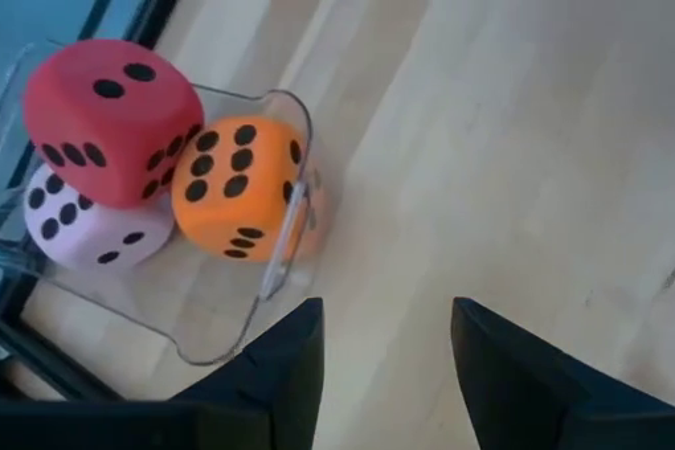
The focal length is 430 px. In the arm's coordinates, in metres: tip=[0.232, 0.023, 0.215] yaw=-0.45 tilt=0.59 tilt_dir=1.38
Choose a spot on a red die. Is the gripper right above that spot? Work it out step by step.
Red die: pixel (109, 119)
Where the gripper would land: (410, 332)
Offset right in the image ≈ -0.178 m
Offset up in the image ≈ 0.130 m
Image right, in the arm's axes = (cos(yaw), sin(yaw)) = (cos(-0.45), sin(-0.45)) = (0.900, -0.435)
Image up, in the arm's axes = (-sin(yaw), cos(yaw)) = (0.435, 0.900)
Move = offset right × image right + offset up × image up = -0.178 × (0.900, -0.435) + 0.130 × (0.435, 0.900) = (-0.104, 0.194) m
Target = tip + move = (0.232, 0.023) + (-0.104, 0.194) = (0.128, 0.217) m
Distance to move = √((-0.104)² + 0.194²) = 0.220 m
Lined up (within 0.02 m)? 0.220 ≥ 0.02, so no
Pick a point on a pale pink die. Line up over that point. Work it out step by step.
Pale pink die: pixel (97, 226)
Where the gripper would land: (410, 332)
Offset right in the image ≈ -0.233 m
Offset up in the image ≈ 0.081 m
Image right, in the arm's axes = (cos(yaw), sin(yaw)) = (cos(-0.45), sin(-0.45)) = (0.900, -0.435)
Image up, in the arm's axes = (-sin(yaw), cos(yaw)) = (0.435, 0.900)
Move = offset right × image right + offset up × image up = -0.233 × (0.900, -0.435) + 0.081 × (0.435, 0.900) = (-0.174, 0.174) m
Target = tip + move = (0.232, 0.023) + (-0.174, 0.174) = (0.058, 0.197) m
Distance to move = √((-0.174)² + 0.174²) = 0.246 m
Lined up before moving (within 0.02 m)? 0.246 ≥ 0.02, so no
